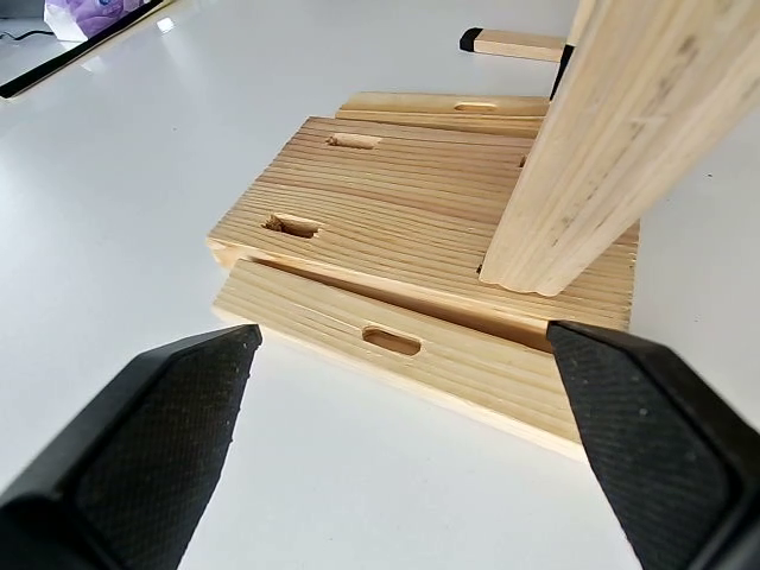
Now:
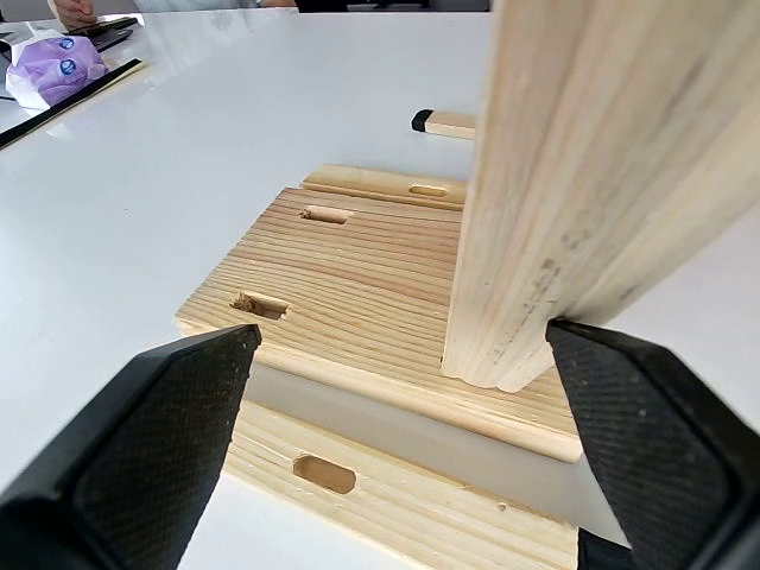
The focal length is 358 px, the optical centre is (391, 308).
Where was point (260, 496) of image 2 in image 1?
[331, 362]
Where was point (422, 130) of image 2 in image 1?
[470, 49]
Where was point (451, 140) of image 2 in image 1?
[502, 59]
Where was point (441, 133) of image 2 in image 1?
[491, 52]
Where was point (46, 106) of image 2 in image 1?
[84, 38]
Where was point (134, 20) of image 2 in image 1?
out of view
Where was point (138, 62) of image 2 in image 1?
out of view
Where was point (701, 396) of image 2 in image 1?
on the gripper
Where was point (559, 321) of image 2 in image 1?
on the gripper
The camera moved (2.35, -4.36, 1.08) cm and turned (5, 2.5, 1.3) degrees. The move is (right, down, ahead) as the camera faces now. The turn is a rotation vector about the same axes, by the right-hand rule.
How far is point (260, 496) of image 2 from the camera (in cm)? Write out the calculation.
Same point in image 1: (331, 362)
Lens distortion: small
With the camera's turn undone = (331, 362) rotated by (-5, -2.5, -1.3) degrees = (315, 397)
Parallax in y = 397 − 496 = -99 px
Pixels from centre = 397 − 308 = 89 px
Depth = (focal length × move down − pixels from centre × move ahead) / parallax = (358 × (-4.36) − 89 × 1.08) / (-99) = (-1560.88 − 96.12) / (-99) = -1657 / (-99) = 16.7 cm
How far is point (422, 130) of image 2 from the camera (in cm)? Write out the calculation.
Same point in image 1: (470, 49)
Lens distortion: small
With the camera's turn undone = (470, 49) rotated by (-5, -2.5, -1.3) degrees = (445, 94)
Parallax in y = 94 − 130 = -36 px
Pixels from centre = 94 − 308 = -214 px
Depth = (focal length × move down − pixels from centre × move ahead) / parallax = (358 × (-4.36) − (-214) × 1.08) / (-36) = (-1560.88 − (-231.12)) / (-36) = -1329.76 / (-36) = 36.9 cm
